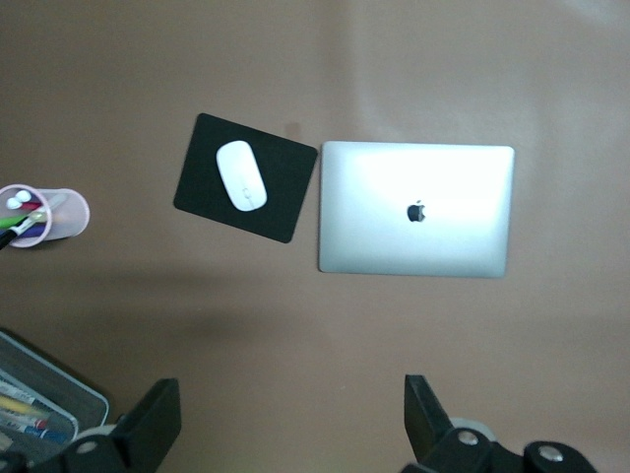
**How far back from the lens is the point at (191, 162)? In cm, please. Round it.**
63 centimeters

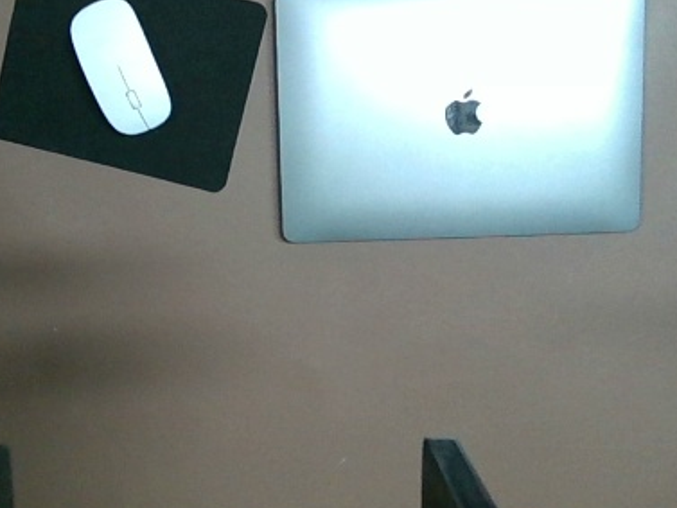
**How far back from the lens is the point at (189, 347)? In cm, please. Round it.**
61 centimeters

